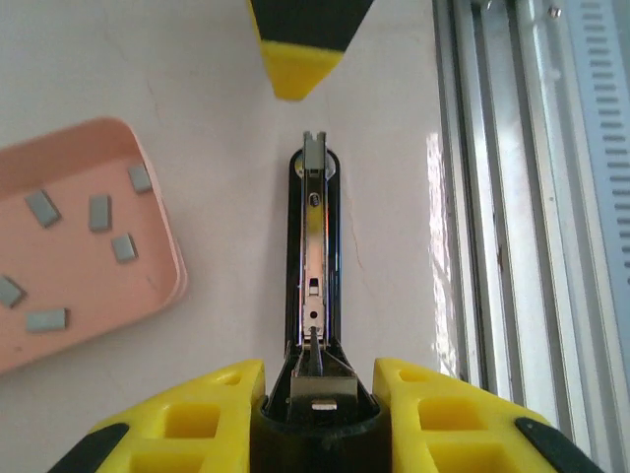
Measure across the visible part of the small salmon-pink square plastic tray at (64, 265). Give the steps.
Actual size ~ 13.1 cm
Edges: (34, 139), (97, 334)
Apparent size = sqrt((97 - 34)**2 + (334 - 139)**2) = 205 px
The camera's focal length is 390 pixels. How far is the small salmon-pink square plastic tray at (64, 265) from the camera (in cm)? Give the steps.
Distance = focal length * actual size / apparent size = 390 * 13.1 / 205 = 24.9 cm
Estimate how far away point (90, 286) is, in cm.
26.2
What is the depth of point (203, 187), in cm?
28.1
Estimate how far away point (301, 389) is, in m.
0.074
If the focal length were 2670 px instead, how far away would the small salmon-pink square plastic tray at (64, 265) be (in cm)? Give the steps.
Distance = focal length * actual size / apparent size = 2670 * 13.1 / 205 = 170.6 cm
